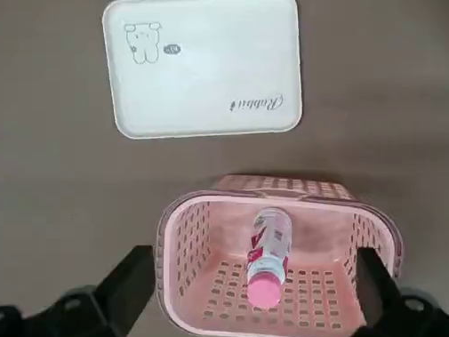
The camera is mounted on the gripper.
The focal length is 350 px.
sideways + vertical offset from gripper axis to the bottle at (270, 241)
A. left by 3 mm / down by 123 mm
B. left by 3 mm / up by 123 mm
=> A
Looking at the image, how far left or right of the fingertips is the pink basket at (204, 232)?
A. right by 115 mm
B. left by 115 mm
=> B
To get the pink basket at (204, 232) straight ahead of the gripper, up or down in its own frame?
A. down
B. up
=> A
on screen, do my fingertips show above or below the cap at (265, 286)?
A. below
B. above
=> B
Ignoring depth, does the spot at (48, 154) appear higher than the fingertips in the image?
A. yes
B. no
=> A
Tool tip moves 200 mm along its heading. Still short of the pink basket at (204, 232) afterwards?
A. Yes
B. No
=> A
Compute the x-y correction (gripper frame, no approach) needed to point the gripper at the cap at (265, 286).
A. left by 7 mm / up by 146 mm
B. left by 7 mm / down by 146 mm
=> B
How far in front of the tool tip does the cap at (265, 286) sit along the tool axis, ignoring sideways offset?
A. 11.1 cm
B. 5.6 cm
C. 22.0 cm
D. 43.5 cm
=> C
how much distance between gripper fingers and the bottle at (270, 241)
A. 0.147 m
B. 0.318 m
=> B
